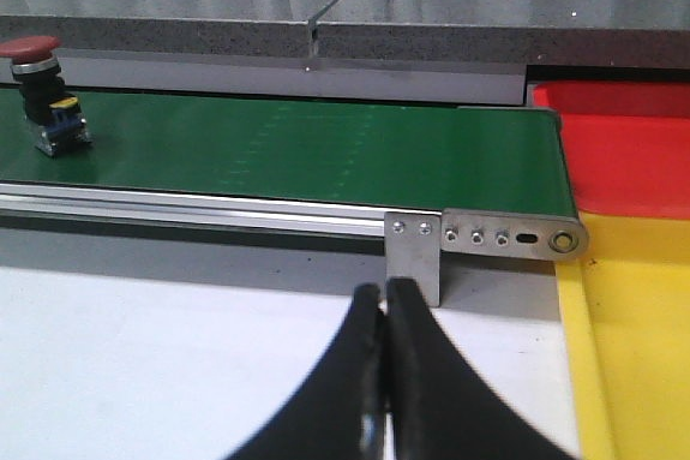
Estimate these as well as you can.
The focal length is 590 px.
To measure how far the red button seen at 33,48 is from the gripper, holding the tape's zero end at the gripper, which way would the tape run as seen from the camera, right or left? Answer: left
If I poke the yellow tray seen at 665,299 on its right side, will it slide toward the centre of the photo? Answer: yes
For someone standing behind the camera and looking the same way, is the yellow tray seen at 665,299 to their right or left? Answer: right
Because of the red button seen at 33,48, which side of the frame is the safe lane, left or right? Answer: right
